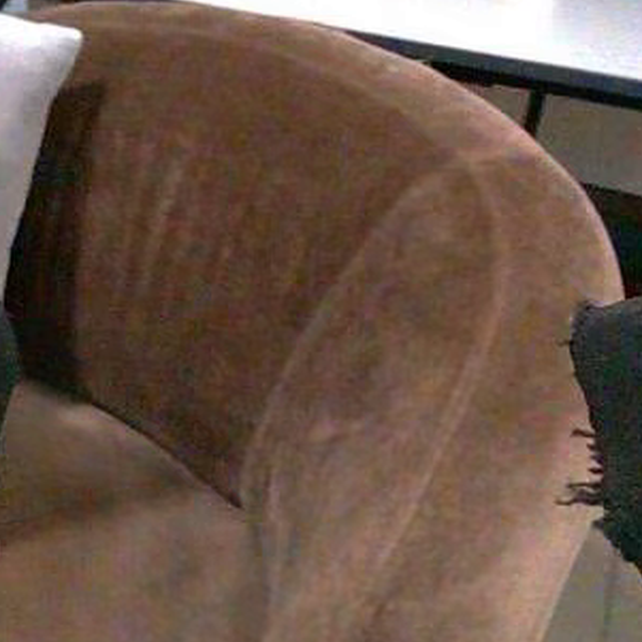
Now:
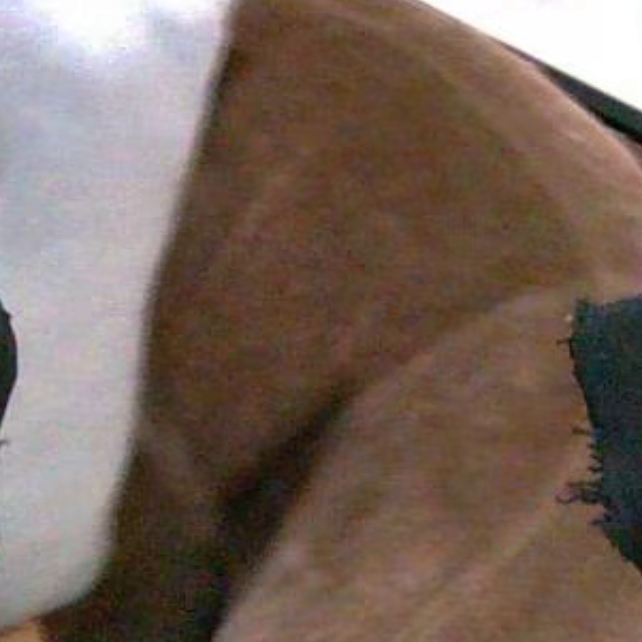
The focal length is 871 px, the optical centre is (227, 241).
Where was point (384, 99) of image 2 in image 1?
[240, 85]
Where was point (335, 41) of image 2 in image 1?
[179, 53]
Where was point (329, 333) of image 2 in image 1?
[268, 277]
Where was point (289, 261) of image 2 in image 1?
[209, 236]
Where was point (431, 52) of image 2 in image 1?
[261, 40]
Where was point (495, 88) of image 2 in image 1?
[323, 52]
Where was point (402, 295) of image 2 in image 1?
[318, 223]
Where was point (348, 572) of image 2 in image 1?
[386, 402]
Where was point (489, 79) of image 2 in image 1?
[315, 48]
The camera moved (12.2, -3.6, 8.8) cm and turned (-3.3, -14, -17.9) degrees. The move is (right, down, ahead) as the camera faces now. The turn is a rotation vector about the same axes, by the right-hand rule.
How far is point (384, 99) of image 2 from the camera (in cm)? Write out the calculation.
Same point in image 1: (240, 85)
Lens distortion: small
Without the rotation = (240, 85) rotated by (3.3, 14, 17.9) degrees = (515, 72)
Disparity in x = 515 − 384 = 131 px
Pixels from centre = 515 − 227 = 288 px
Depth = (focal length × move right − pixels from centre × move ahead) ÷ disparity = (871 × 12.2 − 288 × 8.8) ÷ 131 = (10626.2 − 2534.4) ÷ 131 = 8091.8 ÷ 131 = 61.8 cm
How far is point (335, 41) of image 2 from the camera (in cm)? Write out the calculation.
Same point in image 1: (179, 53)
Lens distortion: small
Without the rotation = (179, 53) rotated by (3.3, 14, 17.9) degrees = (463, 23)
Disparity in x = 463 − 335 = 128 px
Pixels from centre = 463 − 227 = 236 px
Depth = (focal length × move right − pixels from centre × move ahead) ÷ disparity = (871 × 12.2 − 236 × 8.8) ÷ 128 = (10626.2 − 2076.8) ÷ 128 = 8549.4 ÷ 128 = 66.8 cm
